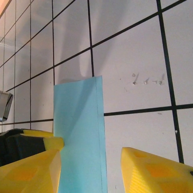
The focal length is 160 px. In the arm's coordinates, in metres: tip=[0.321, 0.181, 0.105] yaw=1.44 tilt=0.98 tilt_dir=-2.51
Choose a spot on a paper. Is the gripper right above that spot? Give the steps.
Paper: at (79, 133)
Going straight down, the gripper lands at: (157, 143)
Gap right in the image ≈ -0.116 m
Gap up in the image ≈ 0.009 m
Image right, in the arm's axes = (cos(yaw), sin(yaw)) = (cos(1.44), sin(1.44)) = (0.130, 0.991)
Image up, in the arm's axes = (-sin(yaw), cos(yaw)) = (-0.991, 0.130)
Move = gap right × image right + gap up × image up = -0.116 × (0.130, 0.991) + 0.009 × (-0.991, 0.130) = (-0.024, -0.114) m
Goal = tip + move = (0.321, 0.181) + (-0.024, -0.114) = (0.297, 0.067) m
Length of the move = √((-0.024)² + (-0.114)²) = 0.116 m
Lined up (within 0.02 m)? 0.116 ≥ 0.02, so no
